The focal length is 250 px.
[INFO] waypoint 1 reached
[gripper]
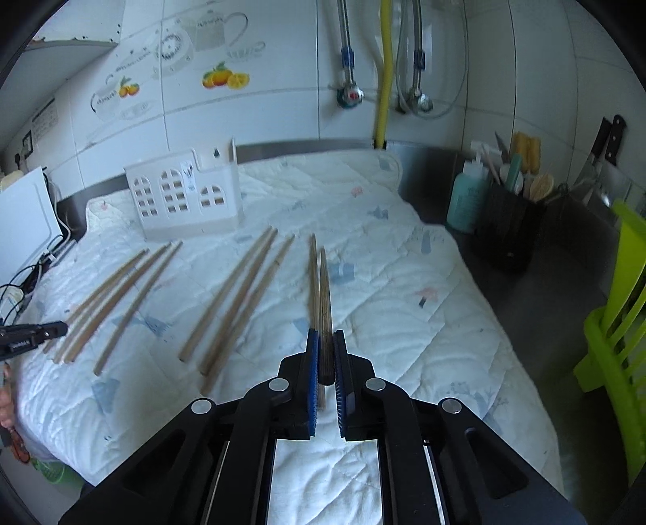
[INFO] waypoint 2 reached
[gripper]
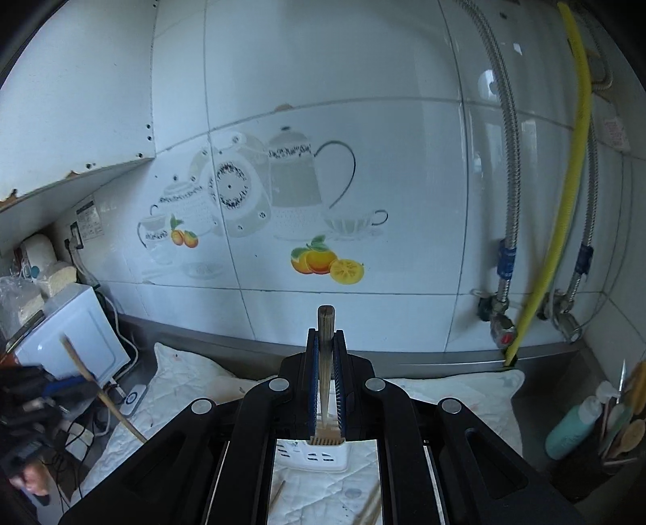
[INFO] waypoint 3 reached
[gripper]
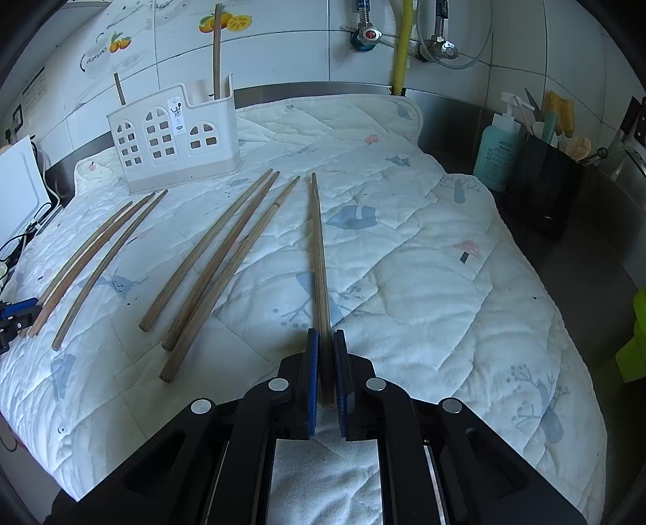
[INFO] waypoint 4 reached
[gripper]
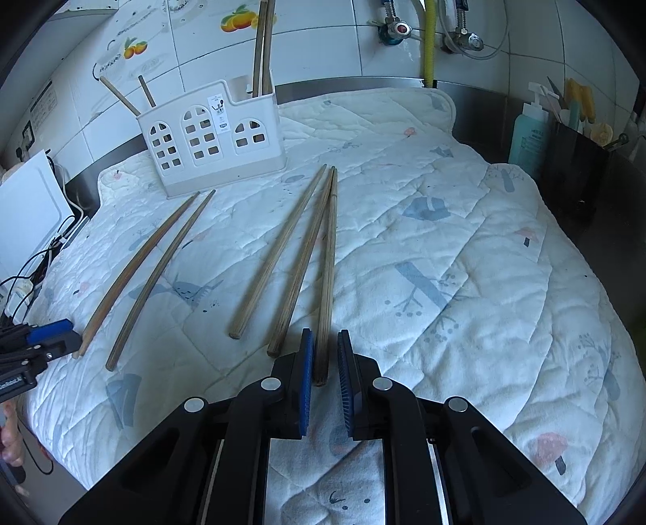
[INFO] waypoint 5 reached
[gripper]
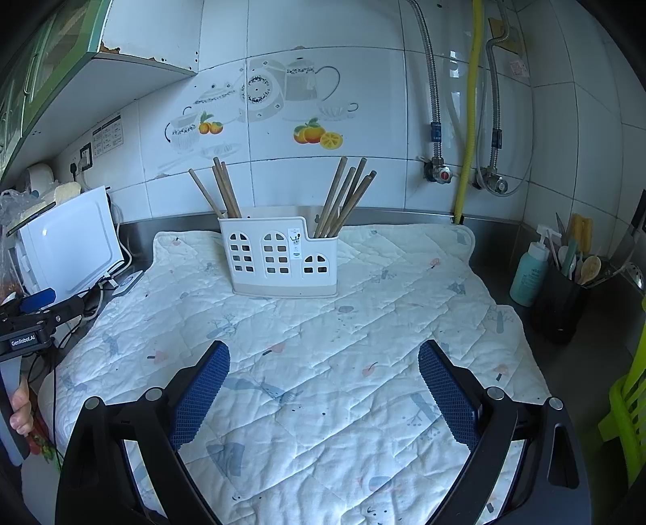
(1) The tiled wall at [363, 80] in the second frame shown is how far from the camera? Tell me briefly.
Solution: I'd estimate 22 cm.
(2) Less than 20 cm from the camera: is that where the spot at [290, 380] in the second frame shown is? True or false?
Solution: True.
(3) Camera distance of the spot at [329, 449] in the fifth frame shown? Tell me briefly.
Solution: That's 20 cm.
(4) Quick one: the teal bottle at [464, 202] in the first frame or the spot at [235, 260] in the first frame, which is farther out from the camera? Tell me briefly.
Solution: The teal bottle at [464, 202] in the first frame.
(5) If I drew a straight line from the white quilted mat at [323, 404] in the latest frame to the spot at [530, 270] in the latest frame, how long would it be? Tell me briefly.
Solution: Around 44 cm.
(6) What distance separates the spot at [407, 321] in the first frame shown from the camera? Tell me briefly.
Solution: Somewhere near 22 cm.
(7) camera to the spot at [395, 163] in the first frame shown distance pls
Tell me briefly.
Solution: The camera is 45 cm from the spot at [395, 163] in the first frame shown.
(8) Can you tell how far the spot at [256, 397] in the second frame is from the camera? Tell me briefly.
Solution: The depth is 7 cm.
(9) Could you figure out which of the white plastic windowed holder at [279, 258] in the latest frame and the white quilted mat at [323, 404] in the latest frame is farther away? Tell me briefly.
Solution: The farther one is the white plastic windowed holder.
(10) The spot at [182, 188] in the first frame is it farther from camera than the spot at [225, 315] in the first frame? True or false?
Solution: True.
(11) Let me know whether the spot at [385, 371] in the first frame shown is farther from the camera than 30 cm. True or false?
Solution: False.
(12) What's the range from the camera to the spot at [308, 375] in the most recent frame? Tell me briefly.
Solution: Somewhere near 28 cm.
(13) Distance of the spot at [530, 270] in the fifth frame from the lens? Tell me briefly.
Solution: 35 cm from the camera.
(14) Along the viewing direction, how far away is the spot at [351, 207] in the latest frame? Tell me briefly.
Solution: Around 33 cm.
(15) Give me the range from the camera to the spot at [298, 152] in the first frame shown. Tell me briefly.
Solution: Its depth is about 45 cm.
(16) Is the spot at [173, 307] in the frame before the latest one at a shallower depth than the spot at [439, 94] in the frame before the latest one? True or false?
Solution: True.
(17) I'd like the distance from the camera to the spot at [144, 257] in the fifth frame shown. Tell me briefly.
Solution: 63 cm.
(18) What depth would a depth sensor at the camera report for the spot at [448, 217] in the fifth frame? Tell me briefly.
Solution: Its depth is about 48 cm.
